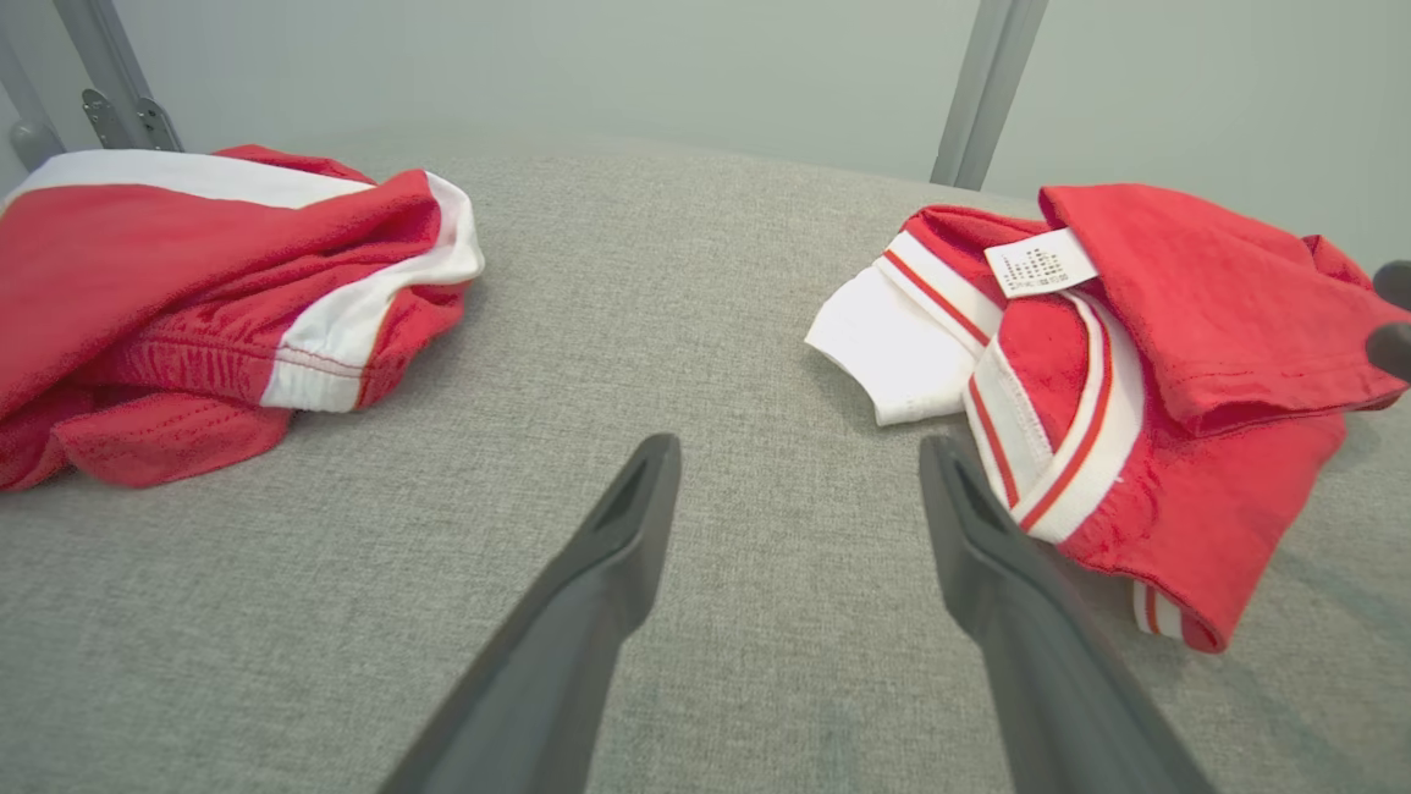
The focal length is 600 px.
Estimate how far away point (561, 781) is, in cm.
6.5
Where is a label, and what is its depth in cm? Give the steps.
Pixel: (1040, 264)
Endpoints: (996, 277), (1084, 253)
Span in pixels = √((1084 − 996)² + (277 − 253)²) = 91 px
Actual span ≈ 3.2 cm
Distance from the camera = focal length × actual span ÷ span in pixels = 600 × 3.2 ÷ 91 = 21.1 cm
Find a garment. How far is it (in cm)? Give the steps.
Pixel: (1153, 386)
Endpoints: (945, 206), (1307, 492)
Span in pixels = √((1307 − 945)² + (492 − 206)²) = 461 px
Actual span ≈ 15.0 cm
Distance from the camera = focal length × actual span ÷ span in pixels = 600 × 15.0 ÷ 461 = 19.5 cm
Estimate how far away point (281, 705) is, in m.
0.134
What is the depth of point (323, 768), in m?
0.127
